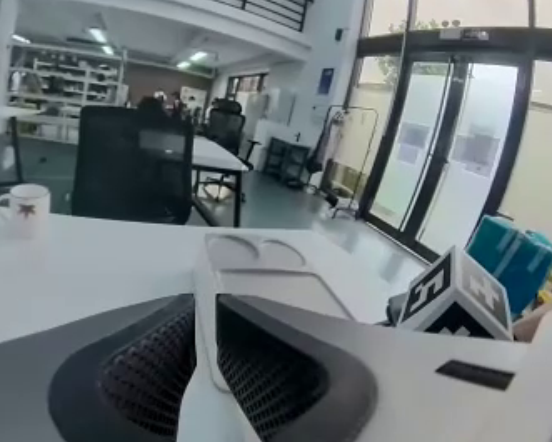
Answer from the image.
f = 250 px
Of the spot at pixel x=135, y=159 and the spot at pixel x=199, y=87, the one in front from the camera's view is the spot at pixel x=135, y=159.
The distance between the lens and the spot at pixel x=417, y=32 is 2823 mm.
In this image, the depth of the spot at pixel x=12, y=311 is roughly 224 mm.
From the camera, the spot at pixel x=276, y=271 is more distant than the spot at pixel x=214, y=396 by 135 mm.
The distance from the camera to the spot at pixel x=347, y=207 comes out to 3702 mm.
